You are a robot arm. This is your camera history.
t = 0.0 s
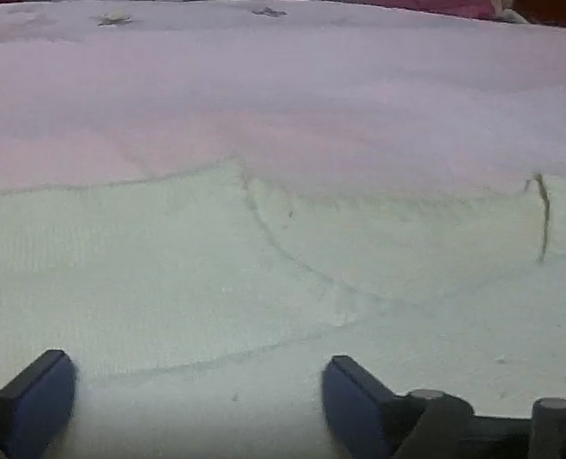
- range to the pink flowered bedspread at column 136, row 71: 26 centimeters
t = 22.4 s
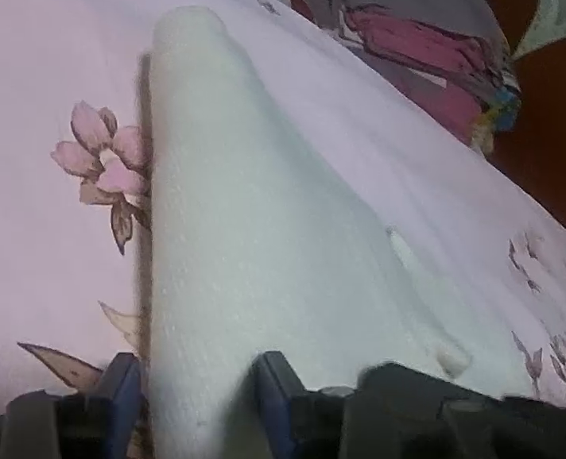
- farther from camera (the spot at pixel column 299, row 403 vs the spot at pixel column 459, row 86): the spot at pixel column 459, row 86
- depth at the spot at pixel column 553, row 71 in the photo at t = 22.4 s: 144 centimeters
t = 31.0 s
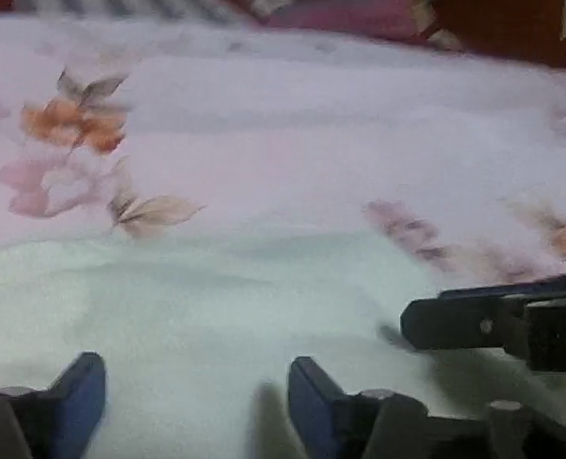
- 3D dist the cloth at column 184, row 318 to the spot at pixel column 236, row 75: 22 centimeters
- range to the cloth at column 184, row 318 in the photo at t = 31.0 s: 19 centimeters
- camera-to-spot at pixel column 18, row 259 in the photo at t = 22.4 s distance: 15 centimeters
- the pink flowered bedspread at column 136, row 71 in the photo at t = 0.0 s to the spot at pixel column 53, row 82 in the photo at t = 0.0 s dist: 4 centimeters
